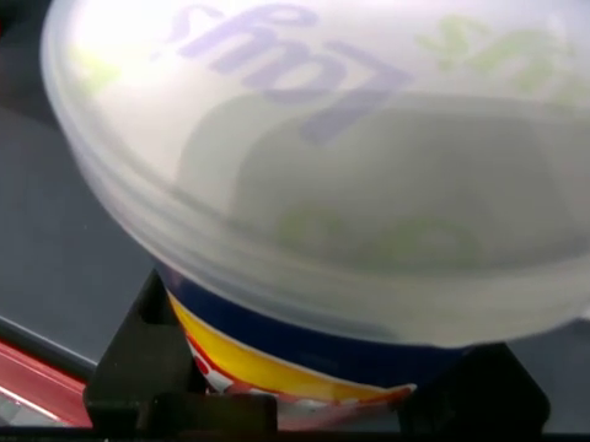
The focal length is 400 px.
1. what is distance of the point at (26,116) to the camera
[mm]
approximately 293 millimetres
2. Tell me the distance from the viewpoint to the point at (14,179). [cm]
approximately 26.1 centimetres
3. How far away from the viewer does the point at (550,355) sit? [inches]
approximately 10.1 inches
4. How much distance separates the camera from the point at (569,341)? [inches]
approximately 10.4 inches
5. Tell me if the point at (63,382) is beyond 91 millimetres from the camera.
yes
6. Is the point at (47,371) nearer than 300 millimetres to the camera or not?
yes
